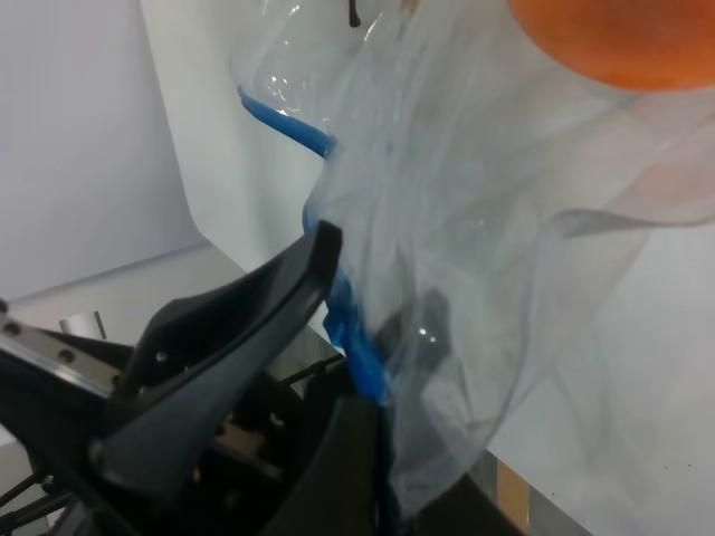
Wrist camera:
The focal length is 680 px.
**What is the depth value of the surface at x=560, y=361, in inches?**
13.0 in.

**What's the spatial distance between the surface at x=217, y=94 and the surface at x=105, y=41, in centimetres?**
23.2 cm.

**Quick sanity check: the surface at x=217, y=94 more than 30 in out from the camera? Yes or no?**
No.

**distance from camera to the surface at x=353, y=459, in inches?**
3.6 in.

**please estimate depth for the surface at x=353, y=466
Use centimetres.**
9.1 cm.

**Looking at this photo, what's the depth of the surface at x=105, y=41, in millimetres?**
751 mm.

